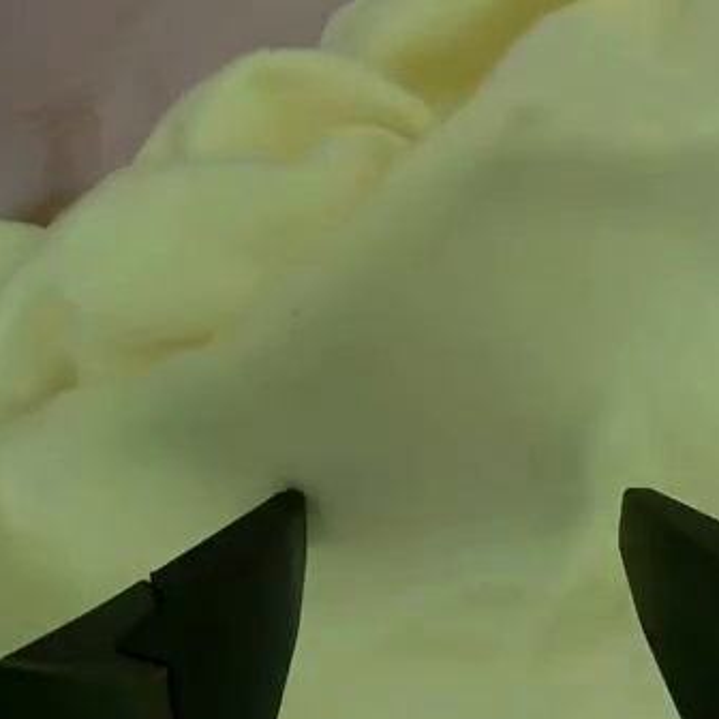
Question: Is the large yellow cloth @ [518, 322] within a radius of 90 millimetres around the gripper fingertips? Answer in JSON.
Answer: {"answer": true}

